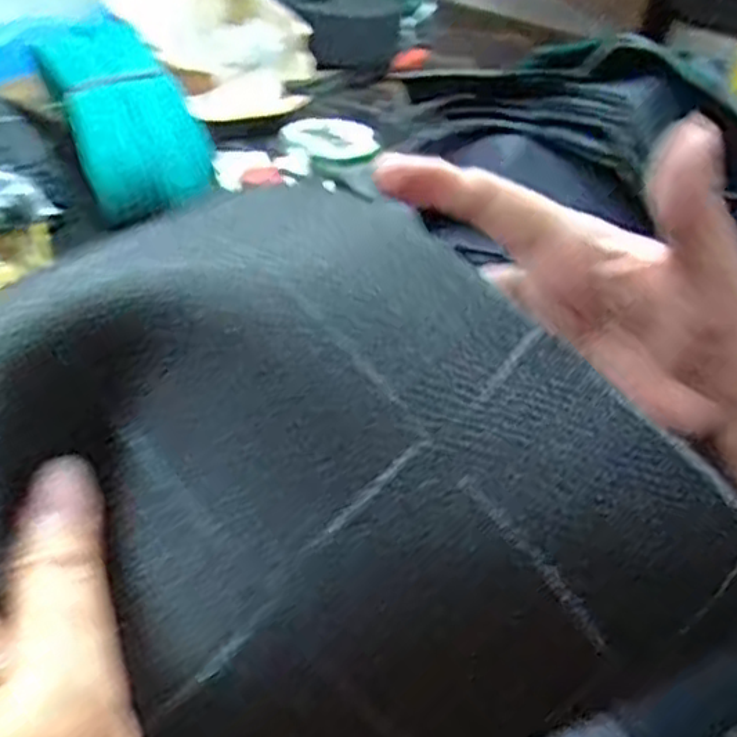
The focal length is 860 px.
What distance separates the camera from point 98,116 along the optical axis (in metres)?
0.83

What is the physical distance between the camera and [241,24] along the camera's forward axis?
113.4 centimetres

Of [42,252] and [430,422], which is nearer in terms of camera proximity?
[430,422]

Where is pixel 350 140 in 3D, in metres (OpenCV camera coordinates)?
(-0.020, -0.251, 0.952)

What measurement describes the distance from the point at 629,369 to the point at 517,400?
0.08 m

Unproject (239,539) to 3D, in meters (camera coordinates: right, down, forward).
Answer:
(-0.034, 0.046, 0.229)

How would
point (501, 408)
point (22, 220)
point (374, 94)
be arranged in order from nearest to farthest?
1. point (501, 408)
2. point (22, 220)
3. point (374, 94)

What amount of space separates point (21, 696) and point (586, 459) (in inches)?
6.90

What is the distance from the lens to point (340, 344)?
0.25 metres

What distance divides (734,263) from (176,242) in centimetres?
18.2

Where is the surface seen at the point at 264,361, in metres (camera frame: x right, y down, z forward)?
(-0.029, -0.002, 0.244)

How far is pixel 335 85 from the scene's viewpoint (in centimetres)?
120.3

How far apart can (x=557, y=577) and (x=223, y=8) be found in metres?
1.15

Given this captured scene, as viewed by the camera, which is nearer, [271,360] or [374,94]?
[271,360]

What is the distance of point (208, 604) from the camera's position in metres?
0.22

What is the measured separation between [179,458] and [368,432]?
2.11 inches

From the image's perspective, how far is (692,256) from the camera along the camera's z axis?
27.8cm

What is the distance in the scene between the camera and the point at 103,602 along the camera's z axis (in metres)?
0.20

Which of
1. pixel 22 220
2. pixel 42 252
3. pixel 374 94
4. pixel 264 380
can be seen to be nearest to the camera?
pixel 264 380

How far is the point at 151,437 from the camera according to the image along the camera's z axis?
0.759ft

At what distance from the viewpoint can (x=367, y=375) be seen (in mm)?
254

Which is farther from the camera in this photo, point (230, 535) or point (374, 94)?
point (374, 94)
